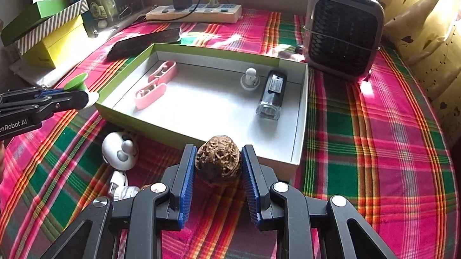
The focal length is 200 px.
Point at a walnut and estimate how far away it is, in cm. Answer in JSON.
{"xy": [217, 159], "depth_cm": 10.3}
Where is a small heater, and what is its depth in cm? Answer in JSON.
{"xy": [344, 23], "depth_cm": 20.5}
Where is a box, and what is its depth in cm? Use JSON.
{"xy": [205, 102], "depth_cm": 24.4}
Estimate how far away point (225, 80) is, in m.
0.271
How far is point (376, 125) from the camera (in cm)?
19.2
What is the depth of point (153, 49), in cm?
30.5
